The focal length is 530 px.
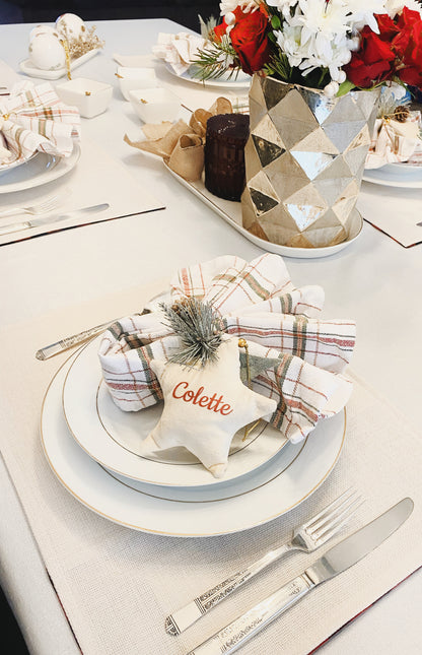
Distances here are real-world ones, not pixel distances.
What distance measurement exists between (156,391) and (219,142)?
49 centimetres

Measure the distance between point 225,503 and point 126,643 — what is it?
0.11m

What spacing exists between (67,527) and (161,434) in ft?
0.35

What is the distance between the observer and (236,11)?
639 mm

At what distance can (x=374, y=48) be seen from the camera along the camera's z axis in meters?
0.55

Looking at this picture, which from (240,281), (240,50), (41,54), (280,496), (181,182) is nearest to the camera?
(280,496)

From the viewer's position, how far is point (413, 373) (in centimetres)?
58

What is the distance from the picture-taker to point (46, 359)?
1.82 feet

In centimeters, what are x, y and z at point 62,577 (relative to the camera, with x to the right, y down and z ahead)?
(-11, 18, 39)

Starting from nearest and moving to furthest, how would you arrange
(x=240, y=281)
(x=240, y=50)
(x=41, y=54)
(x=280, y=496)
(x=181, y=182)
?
(x=280, y=496) → (x=240, y=281) → (x=240, y=50) → (x=181, y=182) → (x=41, y=54)

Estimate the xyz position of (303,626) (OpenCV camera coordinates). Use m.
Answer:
(0.06, 0.21, 0.37)

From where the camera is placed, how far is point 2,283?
670 millimetres

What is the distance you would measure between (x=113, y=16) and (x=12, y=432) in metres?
4.11

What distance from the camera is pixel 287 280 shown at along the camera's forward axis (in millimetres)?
530

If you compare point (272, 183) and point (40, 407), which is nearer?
point (40, 407)

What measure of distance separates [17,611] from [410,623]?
0.28m

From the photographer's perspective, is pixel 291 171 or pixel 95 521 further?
pixel 291 171

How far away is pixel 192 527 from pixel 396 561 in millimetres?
159

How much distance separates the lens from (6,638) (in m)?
0.72

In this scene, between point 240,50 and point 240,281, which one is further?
point 240,50

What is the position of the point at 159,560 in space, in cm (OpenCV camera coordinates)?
(-4, 18, 40)

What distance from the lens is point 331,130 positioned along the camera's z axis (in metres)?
0.63

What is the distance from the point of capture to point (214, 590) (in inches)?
14.9
